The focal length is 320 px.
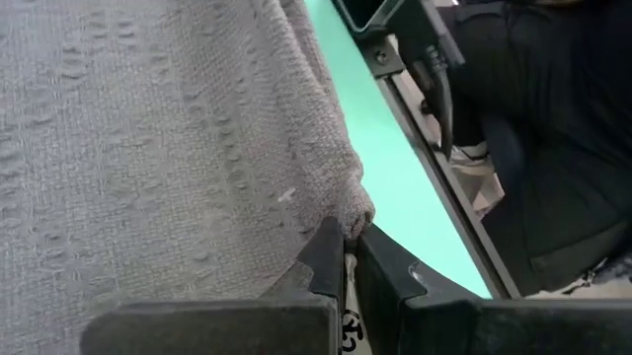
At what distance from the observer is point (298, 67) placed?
0.423 ft

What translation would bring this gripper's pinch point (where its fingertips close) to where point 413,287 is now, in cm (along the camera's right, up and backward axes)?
(0.8, -0.2, 4.7)

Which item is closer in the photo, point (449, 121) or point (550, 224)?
point (449, 121)

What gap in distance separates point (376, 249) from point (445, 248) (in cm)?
9.0

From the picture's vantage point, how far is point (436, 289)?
0.200 feet

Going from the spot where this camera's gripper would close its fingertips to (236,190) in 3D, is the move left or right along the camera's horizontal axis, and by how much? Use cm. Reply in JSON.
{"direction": "left", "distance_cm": 4.4}

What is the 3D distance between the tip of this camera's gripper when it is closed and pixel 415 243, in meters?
0.056

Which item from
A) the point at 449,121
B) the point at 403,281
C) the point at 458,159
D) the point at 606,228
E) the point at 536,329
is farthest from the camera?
the point at 458,159

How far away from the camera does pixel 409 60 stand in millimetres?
167

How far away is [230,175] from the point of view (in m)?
0.134

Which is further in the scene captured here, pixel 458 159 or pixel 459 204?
pixel 458 159

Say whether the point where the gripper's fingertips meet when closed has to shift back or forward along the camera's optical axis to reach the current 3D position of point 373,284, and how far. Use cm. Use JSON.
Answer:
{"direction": "back", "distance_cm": 3.4}

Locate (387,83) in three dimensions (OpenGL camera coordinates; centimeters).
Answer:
(4.0, 5.7, -18.7)

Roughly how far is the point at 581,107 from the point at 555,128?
4.8cm

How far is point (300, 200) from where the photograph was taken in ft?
0.400

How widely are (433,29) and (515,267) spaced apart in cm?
51.5

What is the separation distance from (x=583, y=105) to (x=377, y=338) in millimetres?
647

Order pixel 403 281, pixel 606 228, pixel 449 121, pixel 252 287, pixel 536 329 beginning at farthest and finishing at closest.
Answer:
pixel 606 228 → pixel 449 121 → pixel 252 287 → pixel 403 281 → pixel 536 329

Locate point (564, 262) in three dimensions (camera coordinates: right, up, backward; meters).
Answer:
(0.387, -0.130, -0.499)

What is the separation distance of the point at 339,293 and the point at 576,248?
0.590 metres

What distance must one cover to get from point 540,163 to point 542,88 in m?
0.135

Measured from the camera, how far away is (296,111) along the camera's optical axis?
12.6 centimetres

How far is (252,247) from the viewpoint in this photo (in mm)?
126

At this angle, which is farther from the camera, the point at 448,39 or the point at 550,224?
the point at 550,224

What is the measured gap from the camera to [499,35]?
22.85 inches

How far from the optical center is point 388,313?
6.5 cm

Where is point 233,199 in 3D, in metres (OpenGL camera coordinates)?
(-0.035, -0.008, -0.131)
